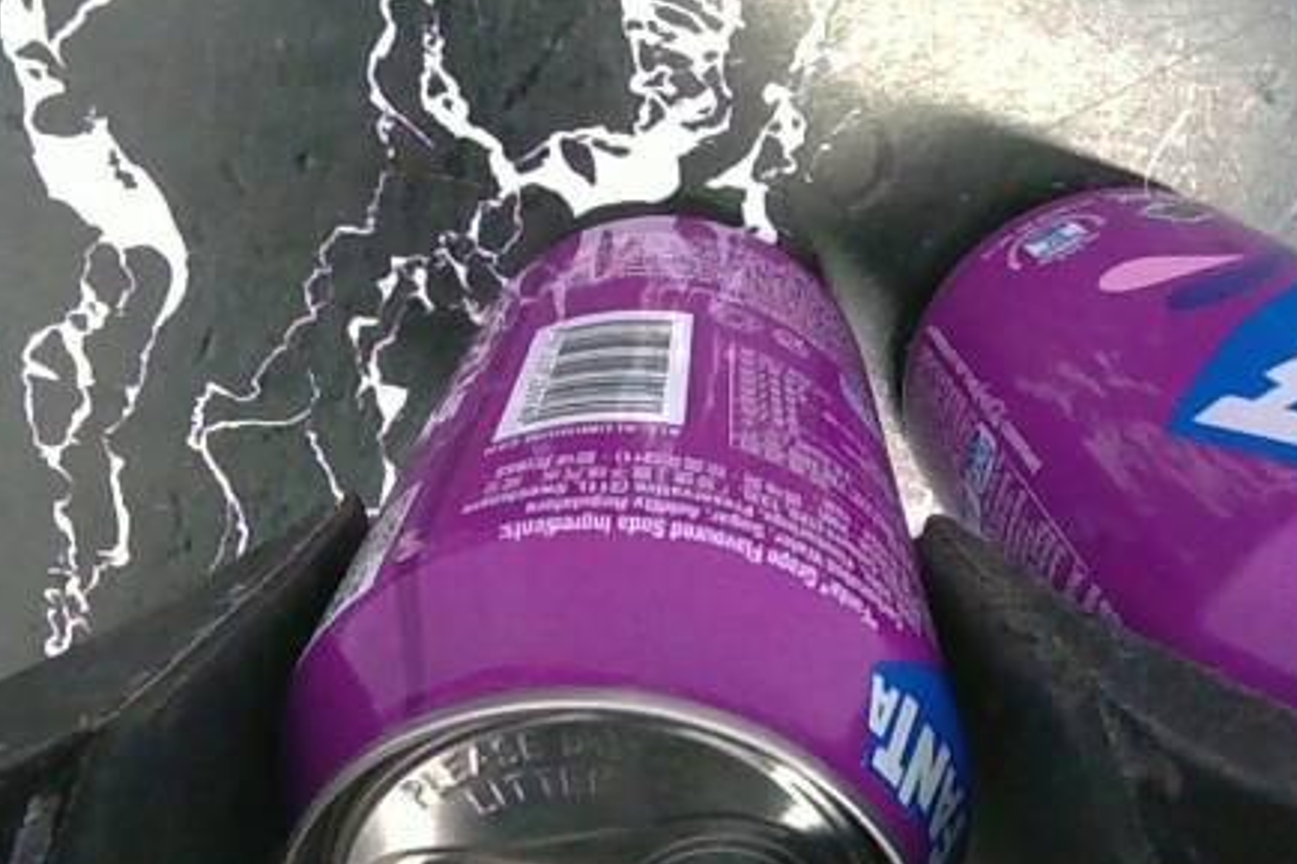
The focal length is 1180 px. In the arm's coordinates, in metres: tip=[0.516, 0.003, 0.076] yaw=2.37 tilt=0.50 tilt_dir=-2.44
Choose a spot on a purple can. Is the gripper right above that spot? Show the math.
Purple can: pixel (626, 769)
Where the gripper would land: (633, 530)
Error right in the image ~ -0.003 m
Error up in the image ~ 0.014 m (as if seen from straight overhead; perspective puts the point's pixel below the landing spot)
Image right, in the arm's axes = (cos(yaw), sin(yaw)) = (cos(2.37), sin(2.37)) = (-0.717, 0.697)
Image up, in the arm's axes = (-sin(yaw), cos(yaw)) = (-0.697, -0.717)
Move = error right * image right + error up * image up = -0.003 * (-0.717, 0.697) + 0.014 * (-0.697, -0.717) = (-0.008, -0.012) m
New position = tip + move = (0.516, 0.003) + (-0.008, -0.012) = (0.508, -0.009) m
Distance to move = sqrt((-0.008)**2 + (-0.012)**2) = 0.014 m
Lined up (within 0.02 m)? 0.014 < 0.02, so yes
